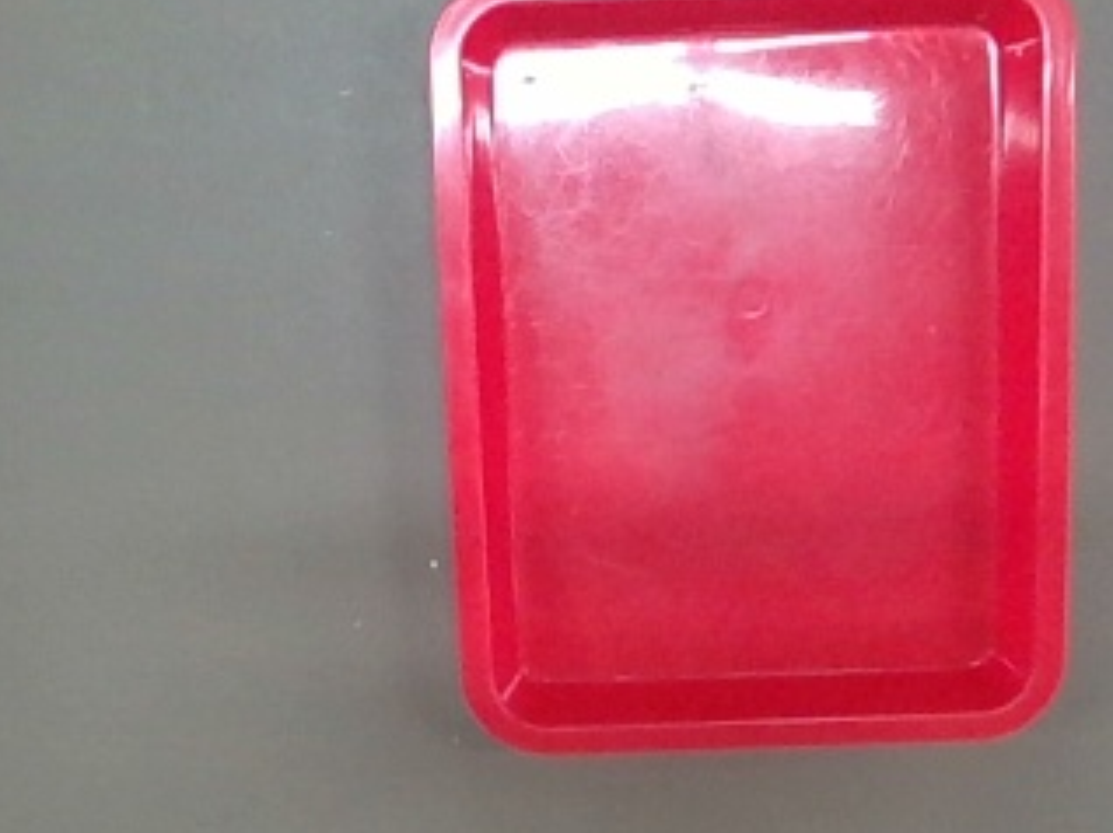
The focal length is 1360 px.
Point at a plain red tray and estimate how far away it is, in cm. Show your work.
Pixel: (456, 390)
Opposite edges: (447, 367), (1073, 342)
Apparent size = √((1073 - 447)² + (367 - 342)²) = 626 px
Physical size ≈ 26.6 cm
Depth = focal length · physical size / apparent size = 1360 · 26.6 / 626 = 57.8 cm
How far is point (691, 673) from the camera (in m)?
0.621
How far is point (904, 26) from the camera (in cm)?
57.0
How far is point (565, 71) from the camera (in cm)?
58.1
